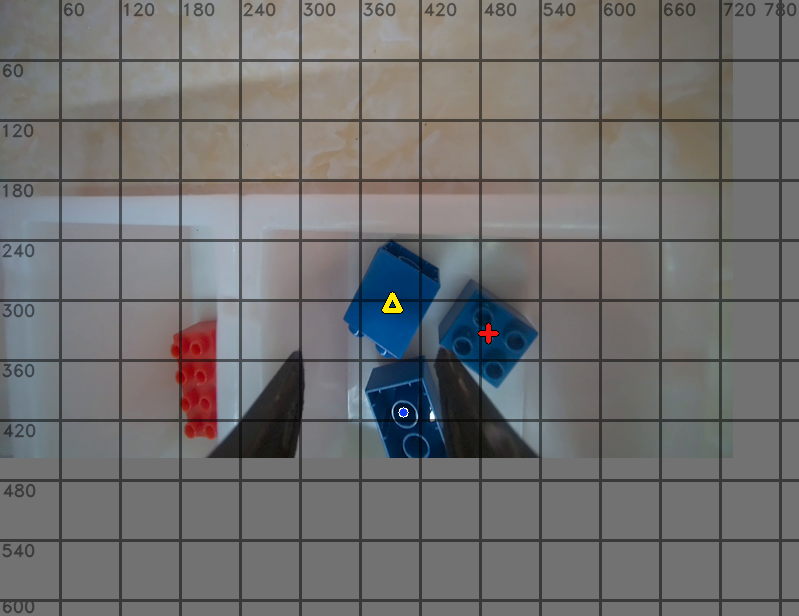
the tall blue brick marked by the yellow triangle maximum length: 49 millimeters
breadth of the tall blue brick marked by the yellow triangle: 32 millimeters
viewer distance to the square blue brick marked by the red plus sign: 121 millimeters
